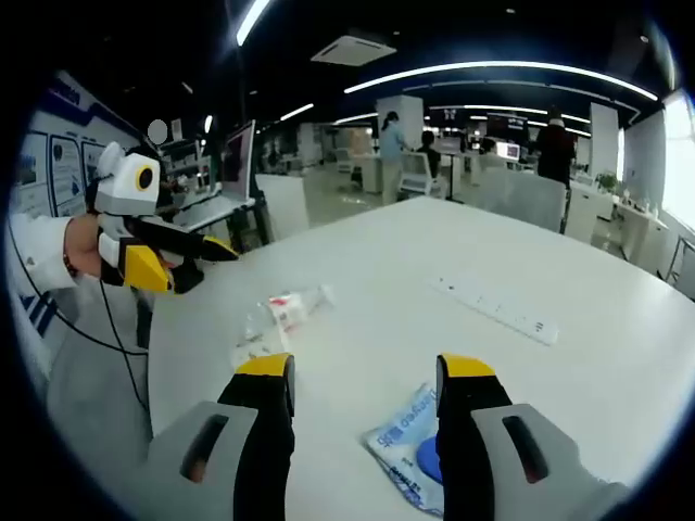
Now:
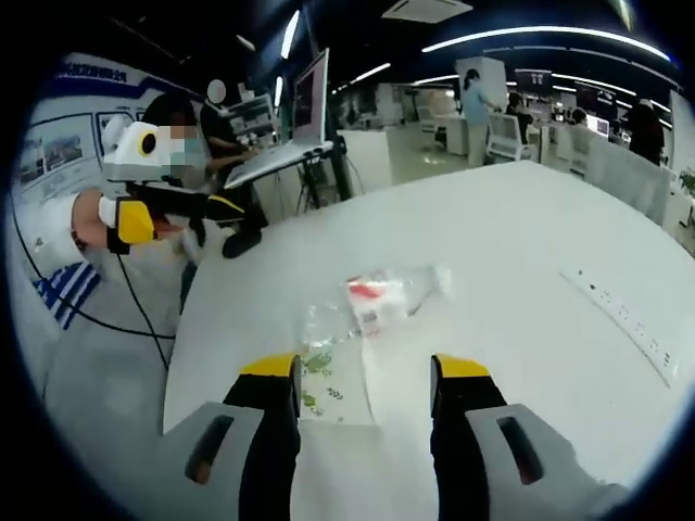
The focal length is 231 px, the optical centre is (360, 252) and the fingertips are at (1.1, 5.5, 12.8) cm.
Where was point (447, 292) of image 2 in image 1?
[336, 306]
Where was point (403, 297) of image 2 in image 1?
[307, 315]
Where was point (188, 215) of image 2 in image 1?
[181, 253]
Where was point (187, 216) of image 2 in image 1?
[180, 254]
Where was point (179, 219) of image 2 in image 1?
[173, 256]
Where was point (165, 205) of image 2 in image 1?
[160, 241]
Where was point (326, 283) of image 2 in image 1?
[257, 306]
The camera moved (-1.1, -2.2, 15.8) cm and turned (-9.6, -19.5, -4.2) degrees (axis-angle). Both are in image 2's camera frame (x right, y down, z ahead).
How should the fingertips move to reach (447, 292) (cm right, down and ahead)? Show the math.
Same point in image 1: (336, 306)
Lens distortion: too large to triangulate
Estimated depth ≈ 26.8 cm
Right of the camera ≈ 10.9 cm
Down from the camera ≈ 4.9 cm
Offset = (right, down, depth) − fingertips = (10.9, 4.9, 26.8) − (1.1, 5.5, 12.8) = (9.8, -0.6, 14.0) cm
Between the fingers? no
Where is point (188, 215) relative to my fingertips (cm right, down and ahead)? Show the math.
Same point in image 1: (181, 253)
Lens distortion: too large to triangulate
Estimated depth ≈ 20.1 cm
Right of the camera ≈ -19.1 cm
Down from the camera ≈ -4.1 cm
Offset = (right, down, depth) − fingertips = (-19.1, -4.1, 20.1) − (1.1, 5.5, 12.8) = (-20.2, -9.6, 7.3) cm
Between the fingers? no
